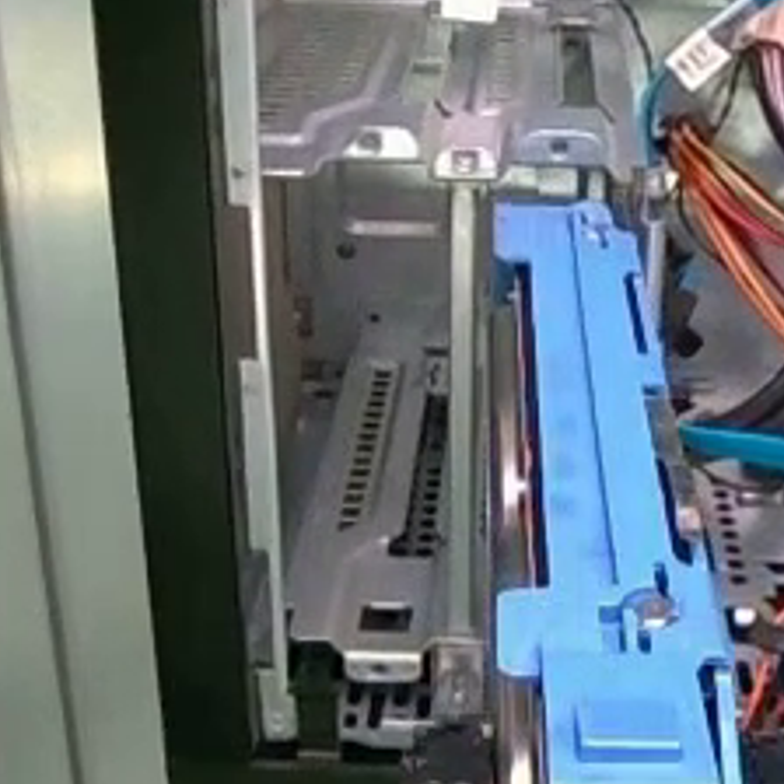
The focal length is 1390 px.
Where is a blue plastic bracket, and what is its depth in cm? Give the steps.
Position in the image: (624, 638)
Endpoints: (497, 657), (727, 635)
Size in pixels = √((727 − 497)² + (657 − 635)²) = 231 px
True size ≈ 2.6 cm
Distance = focal length × true size / size in pixels = 1390 × 2.6 / 231 = 15.6 cm
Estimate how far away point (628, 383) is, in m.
0.206
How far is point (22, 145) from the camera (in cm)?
43.7
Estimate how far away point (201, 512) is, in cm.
27.7
